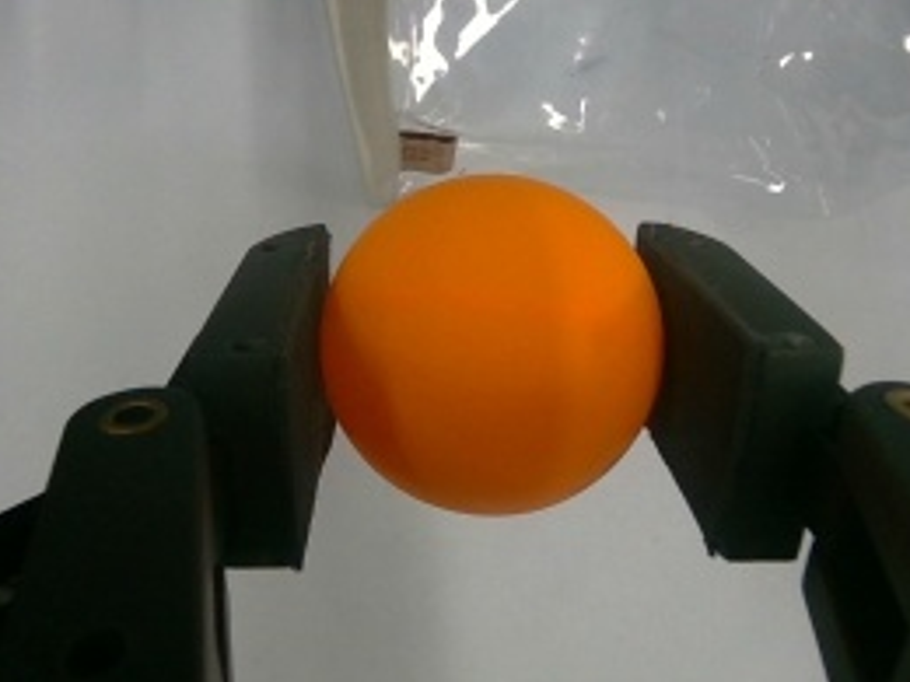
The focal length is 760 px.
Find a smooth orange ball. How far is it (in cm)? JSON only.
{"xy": [488, 316], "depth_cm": 9.0}
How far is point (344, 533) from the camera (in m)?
0.268
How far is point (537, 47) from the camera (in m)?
0.283
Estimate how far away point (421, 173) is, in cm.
27.2
